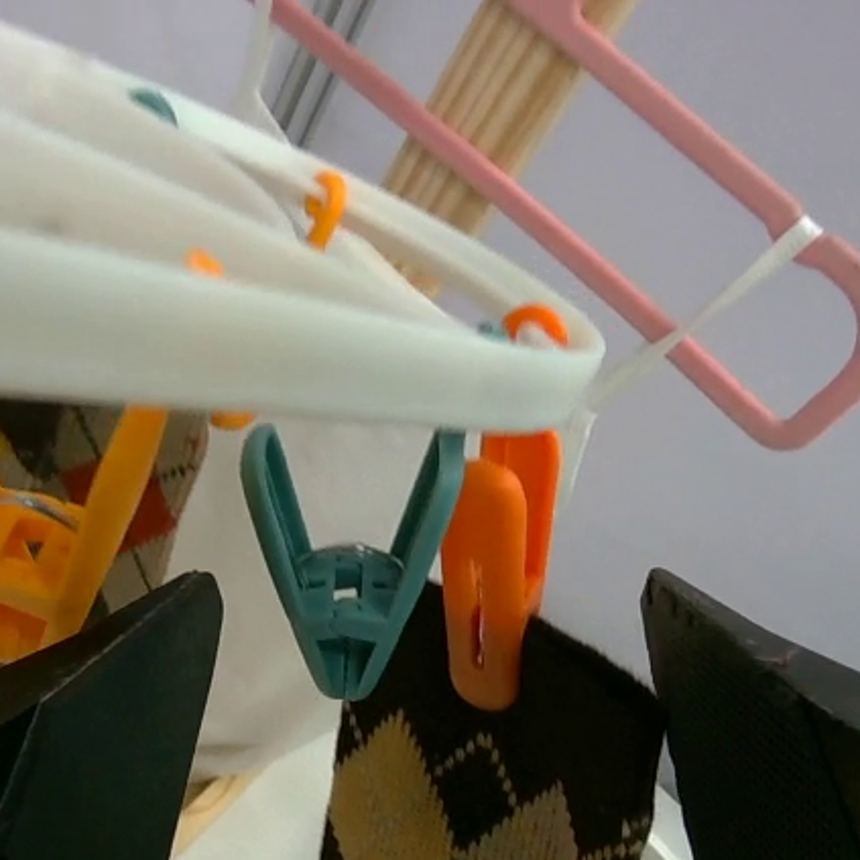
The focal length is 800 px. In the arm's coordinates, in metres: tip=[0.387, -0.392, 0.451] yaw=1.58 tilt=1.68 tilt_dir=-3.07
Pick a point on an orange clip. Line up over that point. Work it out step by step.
Orange clip: pixel (499, 533)
Spot straight below the gripper: (422, 591)
Offset right in the picture ≈ 0.003 m
Offset up in the picture ≈ -0.004 m
Picture right, in the arm's axes = (cos(yaw), sin(yaw)) = (cos(1.58), sin(1.58)) = (-0.009, 1.000)
Picture up, in the arm's axes = (-sin(yaw), cos(yaw)) = (-1.000, -0.009)
Move = offset right · picture right + offset up · picture up = 0.003 · (-0.009, 1.000) + (-0.004) · (-1.000, -0.009) = (0.004, 0.003) m
New position = tip + move = (0.387, -0.392) + (0.004, 0.003) = (0.391, -0.389) m
Length of the move = √(0.004² + 0.003²) = 0.005 m
Lined up to begin with (within 0.02 m)? 0.005 < 0.02, so yes
